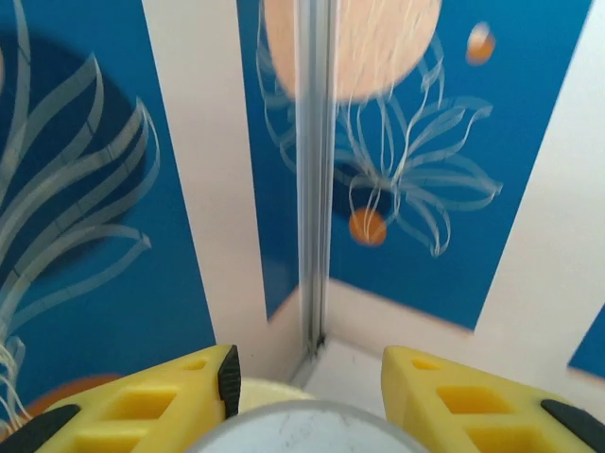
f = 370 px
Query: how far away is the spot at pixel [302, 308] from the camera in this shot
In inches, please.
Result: 27.1 in
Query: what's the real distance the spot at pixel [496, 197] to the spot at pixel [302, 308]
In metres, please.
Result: 0.384 m
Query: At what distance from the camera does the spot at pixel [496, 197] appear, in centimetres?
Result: 45.4 cm
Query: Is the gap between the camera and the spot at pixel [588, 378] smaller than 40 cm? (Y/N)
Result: N
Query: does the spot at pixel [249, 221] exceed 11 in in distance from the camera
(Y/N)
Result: Y
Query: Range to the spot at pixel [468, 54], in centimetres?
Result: 39.7 cm
